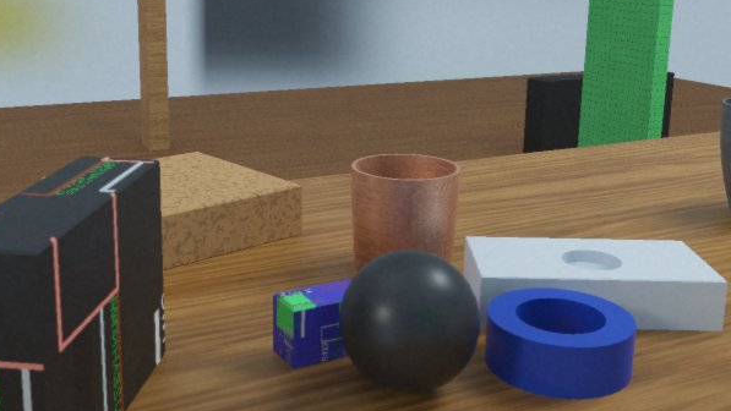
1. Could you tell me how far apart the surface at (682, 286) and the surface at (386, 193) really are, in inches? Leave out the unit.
5
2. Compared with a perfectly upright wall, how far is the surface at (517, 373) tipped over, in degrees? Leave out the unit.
0
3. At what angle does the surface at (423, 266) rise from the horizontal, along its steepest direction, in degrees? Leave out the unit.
19
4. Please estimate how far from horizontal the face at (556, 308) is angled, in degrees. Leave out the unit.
90
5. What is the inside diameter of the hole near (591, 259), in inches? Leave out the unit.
1
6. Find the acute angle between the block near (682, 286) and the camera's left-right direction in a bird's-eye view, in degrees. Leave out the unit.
1
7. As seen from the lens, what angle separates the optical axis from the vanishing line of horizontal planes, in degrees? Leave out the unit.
17
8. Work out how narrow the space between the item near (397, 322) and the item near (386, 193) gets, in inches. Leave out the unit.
3
